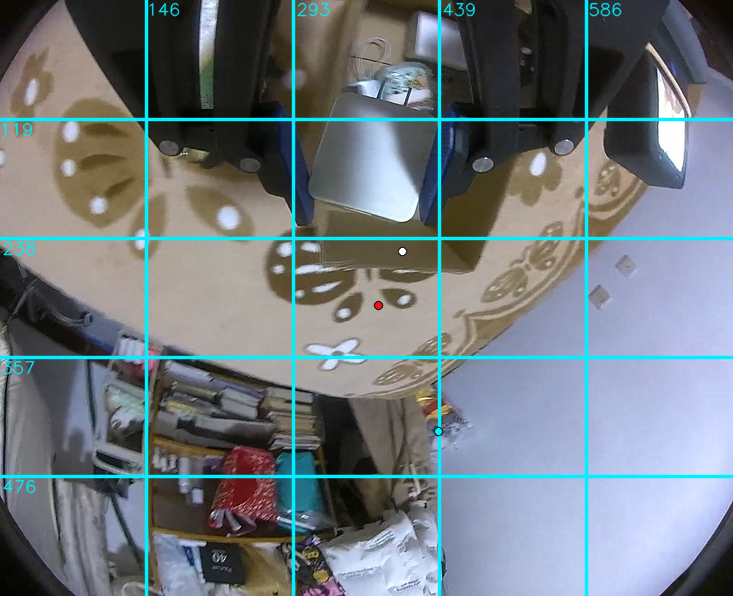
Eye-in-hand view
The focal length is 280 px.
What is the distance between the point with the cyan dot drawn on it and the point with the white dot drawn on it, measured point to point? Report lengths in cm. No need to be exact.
113 centimeters.
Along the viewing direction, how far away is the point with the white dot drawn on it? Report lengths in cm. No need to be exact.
25 centimeters.
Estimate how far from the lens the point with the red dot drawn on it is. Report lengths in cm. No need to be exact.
40 centimeters.
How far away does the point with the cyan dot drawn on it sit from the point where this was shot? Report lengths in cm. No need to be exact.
113 centimeters.
